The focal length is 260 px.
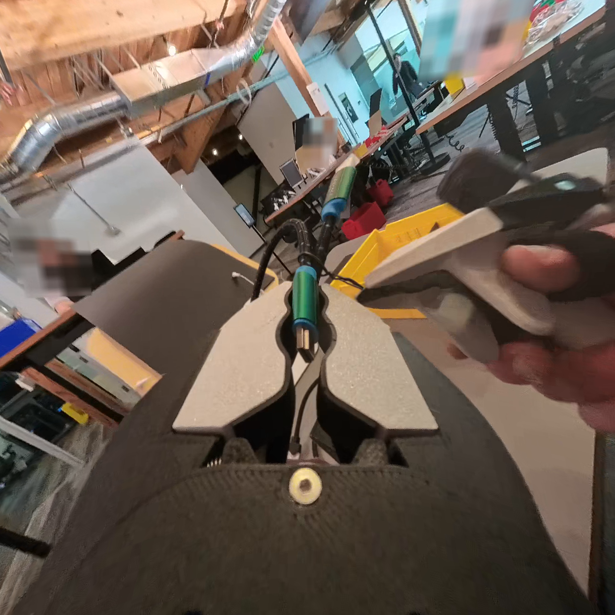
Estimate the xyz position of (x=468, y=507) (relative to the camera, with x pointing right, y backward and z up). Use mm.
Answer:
(29, -46, -36)

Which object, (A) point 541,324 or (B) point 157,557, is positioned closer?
(B) point 157,557

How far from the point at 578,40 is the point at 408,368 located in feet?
5.898

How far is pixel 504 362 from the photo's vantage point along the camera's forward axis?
132 millimetres

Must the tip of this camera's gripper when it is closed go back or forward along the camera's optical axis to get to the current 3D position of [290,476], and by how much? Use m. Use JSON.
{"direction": "back", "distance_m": 0.092}

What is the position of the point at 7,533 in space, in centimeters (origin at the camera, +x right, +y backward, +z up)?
(-139.6, -119.9, -105.0)

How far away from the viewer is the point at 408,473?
5.1 centimetres

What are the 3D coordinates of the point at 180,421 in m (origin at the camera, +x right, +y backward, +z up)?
(-0.032, -0.064, -0.028)

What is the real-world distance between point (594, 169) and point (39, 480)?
6.219 metres

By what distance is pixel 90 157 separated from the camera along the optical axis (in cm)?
370.3

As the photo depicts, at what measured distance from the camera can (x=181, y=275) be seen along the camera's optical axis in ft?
1.909

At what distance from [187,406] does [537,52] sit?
181.8 cm

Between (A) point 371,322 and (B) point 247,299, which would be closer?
(A) point 371,322

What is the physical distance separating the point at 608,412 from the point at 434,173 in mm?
3937

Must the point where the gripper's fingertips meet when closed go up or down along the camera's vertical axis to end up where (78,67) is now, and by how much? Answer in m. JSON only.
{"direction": "up", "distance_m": 2.720}

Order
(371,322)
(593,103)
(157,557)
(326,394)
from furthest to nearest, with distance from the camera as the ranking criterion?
1. (593,103)
2. (371,322)
3. (326,394)
4. (157,557)

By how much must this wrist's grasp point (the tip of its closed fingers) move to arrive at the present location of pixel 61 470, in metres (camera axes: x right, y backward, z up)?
(-3.391, -3.411, -2.258)

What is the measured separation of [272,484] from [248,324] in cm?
5.7

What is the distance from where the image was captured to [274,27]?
3.635 metres

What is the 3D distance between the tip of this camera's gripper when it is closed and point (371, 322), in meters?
0.053

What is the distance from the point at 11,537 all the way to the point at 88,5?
4.195 m

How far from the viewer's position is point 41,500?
309.1 cm

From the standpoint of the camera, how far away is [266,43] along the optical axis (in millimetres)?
4617

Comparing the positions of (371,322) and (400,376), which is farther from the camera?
(371,322)

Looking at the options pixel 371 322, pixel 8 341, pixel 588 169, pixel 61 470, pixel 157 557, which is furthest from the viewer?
pixel 61 470

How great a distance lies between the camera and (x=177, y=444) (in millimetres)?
60

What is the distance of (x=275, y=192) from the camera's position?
2.797 meters
